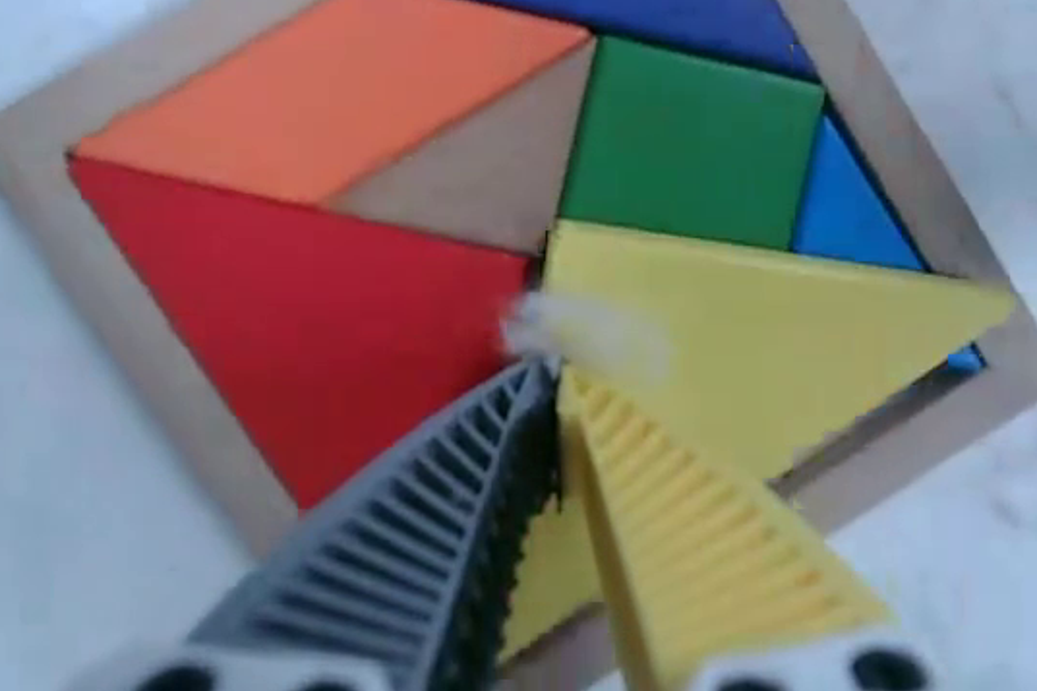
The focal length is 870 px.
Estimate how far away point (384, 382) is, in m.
0.131
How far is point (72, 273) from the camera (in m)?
0.127
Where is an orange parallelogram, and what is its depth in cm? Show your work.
Pixel: (320, 86)
Endpoints: (288, 19), (376, 170)
Apparent size = √((376 - 288)² + (170 - 19)²) = 175 px
True size ≈ 2.5 cm
Distance from the camera = focal length × true size / apparent size = 870 × 2.5 / 175 = 12.4 cm
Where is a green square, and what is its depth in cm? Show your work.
Pixel: (695, 144)
Endpoints: (579, 125), (807, 178)
Apparent size = √((807 - 579)² + (178 - 125)²) = 234 px
True size ≈ 3.5 cm
Distance from the camera = focal length × true size / apparent size = 870 × 3.5 / 234 = 13.0 cm
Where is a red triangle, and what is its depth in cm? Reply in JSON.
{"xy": [320, 328], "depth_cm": 13.0}
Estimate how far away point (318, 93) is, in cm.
12.7
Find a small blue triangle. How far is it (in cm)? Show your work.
Pixel: (840, 202)
Endpoints: (793, 245), (875, 193)
Apparent size = √((875 - 793)² + (245 - 193)²) = 97 px
True size ≈ 1.5 cm
Distance from the camera = focal length × true size / apparent size = 870 × 1.5 / 97 = 13.5 cm
